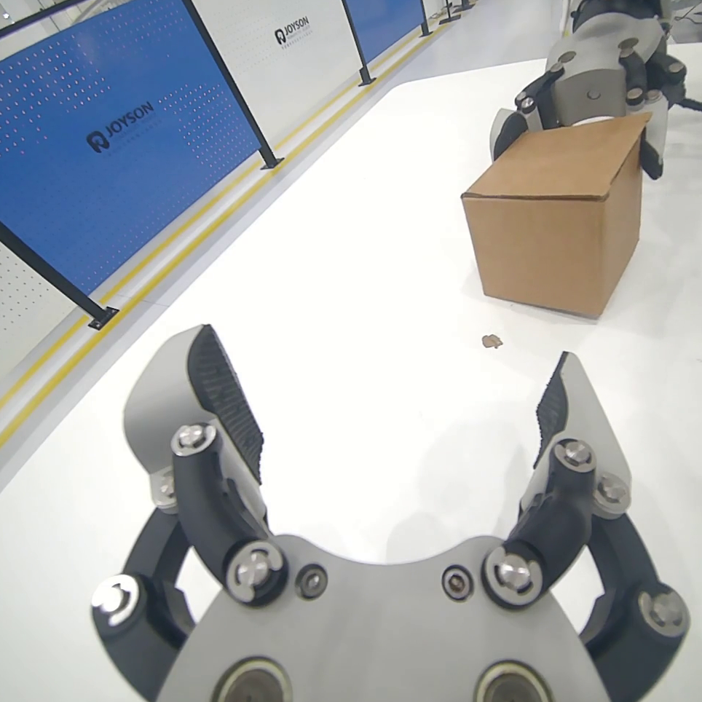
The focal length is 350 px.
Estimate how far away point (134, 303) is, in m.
1.723
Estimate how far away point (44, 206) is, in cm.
141.5
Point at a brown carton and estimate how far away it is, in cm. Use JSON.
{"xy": [555, 213], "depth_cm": 18.0}
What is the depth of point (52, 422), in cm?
134.2
